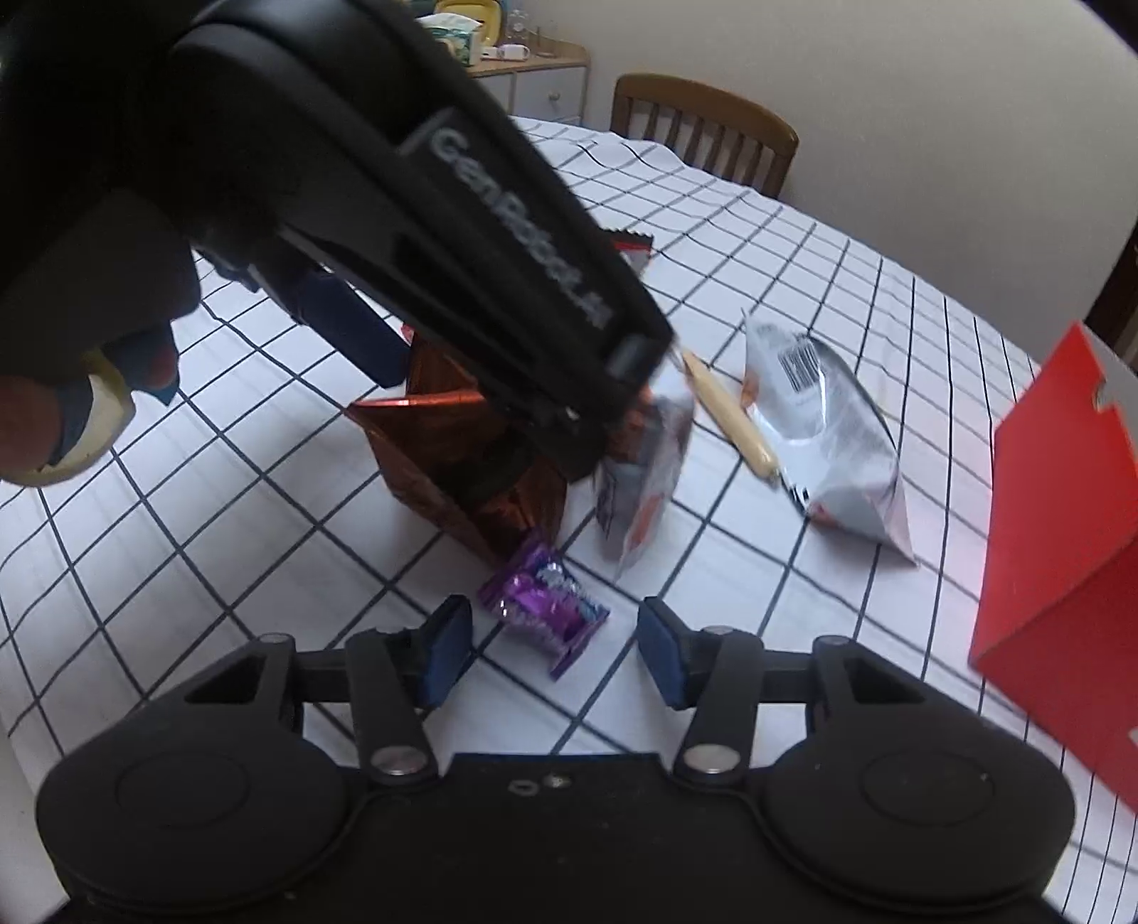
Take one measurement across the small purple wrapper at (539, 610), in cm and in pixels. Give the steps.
Physical size ≈ 2.4 cm
Edges: (517, 632), (574, 578)
Size in the image = √((574 - 517)² + (632 - 578)²) = 79 px
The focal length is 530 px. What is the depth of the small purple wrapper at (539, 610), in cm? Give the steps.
Depth = focal length · physical size / size in the image = 530 · 2.4 / 79 = 16.1 cm
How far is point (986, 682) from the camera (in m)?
0.17
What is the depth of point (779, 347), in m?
0.23
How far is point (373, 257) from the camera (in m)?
0.06
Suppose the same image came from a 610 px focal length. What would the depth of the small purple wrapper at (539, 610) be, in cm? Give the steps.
Depth = focal length · physical size / size in the image = 610 · 2.4 / 79 = 18.5 cm
